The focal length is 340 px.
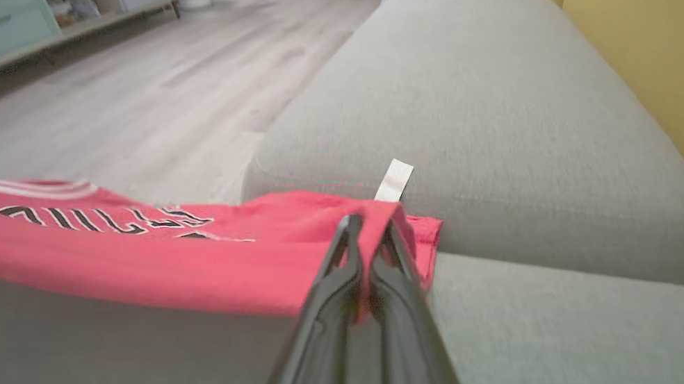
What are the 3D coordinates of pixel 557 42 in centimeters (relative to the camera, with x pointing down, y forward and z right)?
(-29.4, 64.0, 42.1)

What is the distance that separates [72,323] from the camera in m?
0.224

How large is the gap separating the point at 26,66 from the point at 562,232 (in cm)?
272.5

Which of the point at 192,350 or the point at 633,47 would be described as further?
the point at 633,47

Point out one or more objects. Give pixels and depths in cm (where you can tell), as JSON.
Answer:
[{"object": "garment", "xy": [125, 246]}, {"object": "low cabinet", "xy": [22, 9], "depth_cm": 165.2}, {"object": "grey sofa cushion", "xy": [495, 92], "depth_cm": 46.3}, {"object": "small white label", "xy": [395, 180], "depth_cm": 38.0}]

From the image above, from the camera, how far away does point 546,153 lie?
368 mm

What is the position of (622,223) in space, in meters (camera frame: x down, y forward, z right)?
(0.031, 0.318, 0.278)

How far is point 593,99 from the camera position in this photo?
0.453 m

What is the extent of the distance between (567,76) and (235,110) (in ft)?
3.679

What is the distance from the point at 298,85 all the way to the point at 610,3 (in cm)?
109.1

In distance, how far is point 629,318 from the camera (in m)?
0.206

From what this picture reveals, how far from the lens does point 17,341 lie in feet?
0.709

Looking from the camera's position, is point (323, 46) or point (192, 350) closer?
point (192, 350)

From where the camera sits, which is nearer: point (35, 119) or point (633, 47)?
point (633, 47)

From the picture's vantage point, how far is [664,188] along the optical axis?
330 mm

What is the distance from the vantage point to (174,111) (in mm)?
1370

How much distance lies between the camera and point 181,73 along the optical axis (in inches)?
66.70

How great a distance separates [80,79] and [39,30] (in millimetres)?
325
